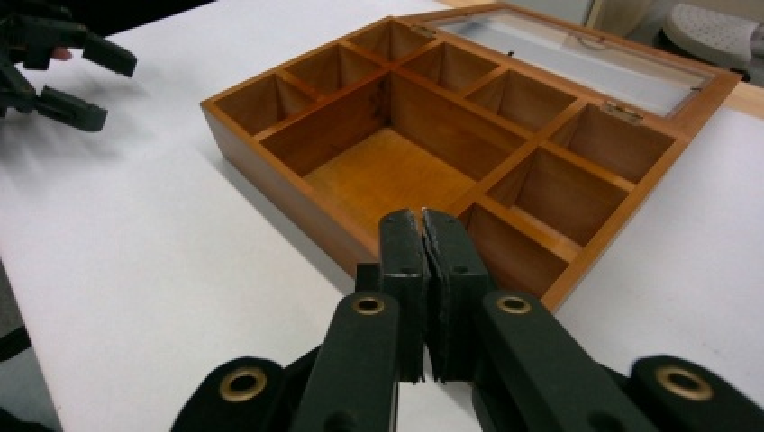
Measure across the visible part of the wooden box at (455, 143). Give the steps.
Real size ≈ 29.1 cm
Edges: (208, 100), (659, 180)
Apparent size = √((659 - 208)² + (180 - 100)²) = 458 px
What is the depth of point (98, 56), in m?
0.357
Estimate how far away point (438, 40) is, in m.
0.326
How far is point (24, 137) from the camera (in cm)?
34.2
